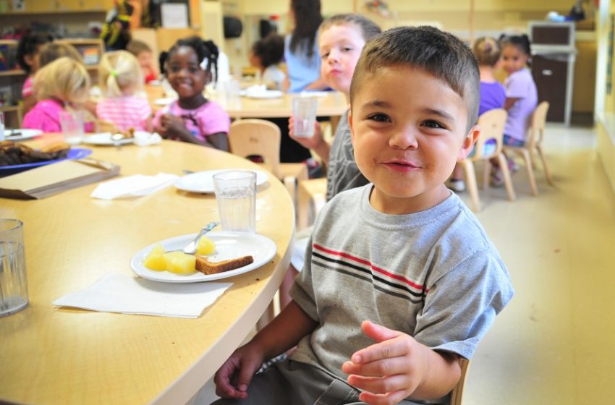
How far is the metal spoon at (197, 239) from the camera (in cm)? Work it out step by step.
Edges: (216, 221), (186, 253)
Physical span across the line of sight ≈ 8.3 cm
Apparent span = √((216 - 186)² + (253 - 221)²) = 44 px
Focal length ≈ 610 px
Distance = focal length × physical span / apparent span = 610 × 8.3 / 44 = 115.1 cm
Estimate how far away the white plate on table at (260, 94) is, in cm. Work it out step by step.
Edges: (242, 95), (282, 94)
Physical span across the line of sight ≈ 26.6 cm
Apparent span = √((282 - 242)² + (95 - 94)²) = 40 px
Distance = focal length × physical span / apparent span = 610 × 26.6 / 40 = 405.6 cm
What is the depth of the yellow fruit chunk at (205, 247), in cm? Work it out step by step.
Edges: (205, 235), (205, 256)
Physical span across the line of sight ≈ 3.7 cm
Apparent span = 256 - 235 = 21 px
Distance = focal length × physical span / apparent span = 610 × 3.7 / 21 = 107.5 cm
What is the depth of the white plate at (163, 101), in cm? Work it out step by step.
Edges: (153, 102), (176, 98)
Physical span across the line of sight ≈ 15.0 cm
Apparent span = √((176 - 153)² + (102 - 98)²) = 23 px
Distance = focal length × physical span / apparent span = 610 × 15.0 / 23 = 397.8 cm
